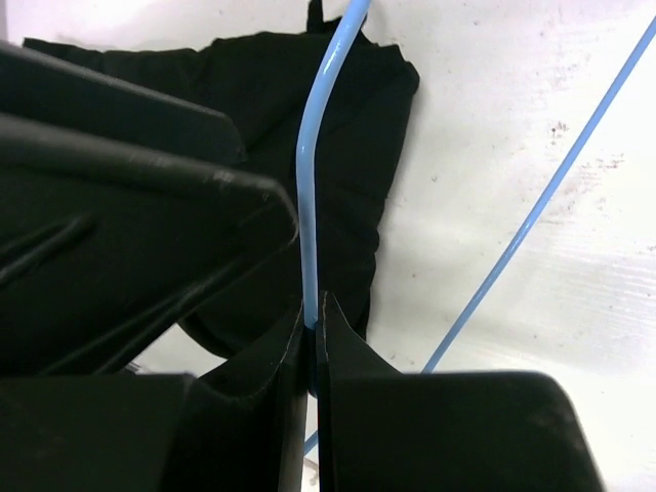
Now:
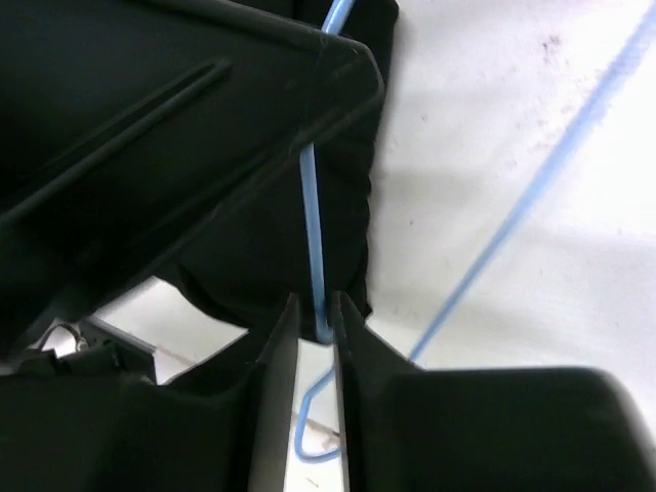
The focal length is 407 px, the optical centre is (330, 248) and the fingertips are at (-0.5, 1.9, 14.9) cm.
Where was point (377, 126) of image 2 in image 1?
[390, 183]
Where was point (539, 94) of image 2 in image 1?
[545, 174]
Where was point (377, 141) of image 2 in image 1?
[388, 197]
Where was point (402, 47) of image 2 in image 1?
[419, 113]
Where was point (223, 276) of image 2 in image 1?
[222, 305]
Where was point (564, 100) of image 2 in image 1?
[568, 183]
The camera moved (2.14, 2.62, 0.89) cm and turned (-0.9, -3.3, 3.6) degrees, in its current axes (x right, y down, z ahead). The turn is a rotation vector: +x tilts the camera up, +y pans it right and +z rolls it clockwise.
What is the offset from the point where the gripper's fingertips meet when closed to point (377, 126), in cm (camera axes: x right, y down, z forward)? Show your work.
In image 1: (390, 183)
Lens distortion: small
Without the rotation = (390, 183) rotated by (0.9, 3.3, -3.6) degrees = (410, 171)
Disparity in y = 171 - 126 = 45 px
Pixels from centre = 171 - 248 = -77 px
Depth = (focal length * move down - pixels from centre * move ahead) / disparity = (407 * 2.62 - (-77) * 0.89) / 45 = (1066.34 - (-68.53)) / 45 = 1134.87 / 45 = 25.2 cm
Right of the camera = (x - centre x) * depth / focal length = (377 - 330) * 25.2 / 407 = 2.9 cm
Down from the camera = (y - centre y) * depth / focal length = (126 - 248) * 25.2 / 407 = -7.6 cm
From the fingertips = (right, down, depth) - fingertips = (2.9, -7.6, 25.2) - (-0.5, 1.9, 14.9) = (3.4, -9.5, 10.3) cm
Would the fingertips close on that exact spot? no
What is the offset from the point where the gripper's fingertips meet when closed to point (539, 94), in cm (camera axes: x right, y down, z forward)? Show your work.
In image 1: (545, 174)
Lens distortion: small
Without the rotation = (545, 174) rotated by (0.9, 3.3, -3.6) degrees = (571, 150)
Disparity in y = 150 - 94 = 56 px
Pixels from centre = 150 - 248 = -98 px
Depth = (focal length * move down - pixels from centre * move ahead) / disparity = (407 * 2.62 - (-98) * 0.89) / 56 = (1066.34 - (-87.22)) / 56 = 1153.56 / 56 = 20.6 cm
Right of the camera ≈ 10.7 cm
Down from the camera ≈ -8.0 cm
From the fingertips = (right, down, depth) - fingertips = (10.7, -8.0, 20.6) - (-0.5, 1.9, 14.9) = (11.2, -9.9, 5.7) cm
Would the fingertips close on that exact spot? no
